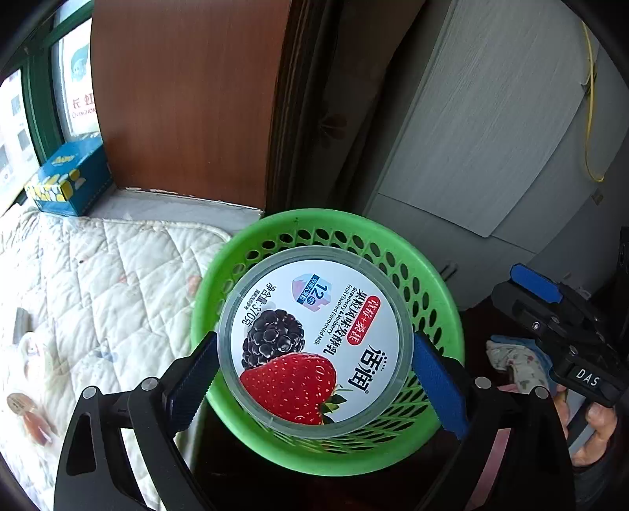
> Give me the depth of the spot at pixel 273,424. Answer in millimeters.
88 millimeters
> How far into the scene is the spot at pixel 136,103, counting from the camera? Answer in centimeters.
19.7 centimeters
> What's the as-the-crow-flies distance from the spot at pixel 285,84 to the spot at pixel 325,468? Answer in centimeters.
34.3 centimeters
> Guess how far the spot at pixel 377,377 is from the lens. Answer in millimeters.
96 millimeters
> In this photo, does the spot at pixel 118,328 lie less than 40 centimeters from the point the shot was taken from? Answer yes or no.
Yes
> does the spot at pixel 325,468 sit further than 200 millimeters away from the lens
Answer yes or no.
No
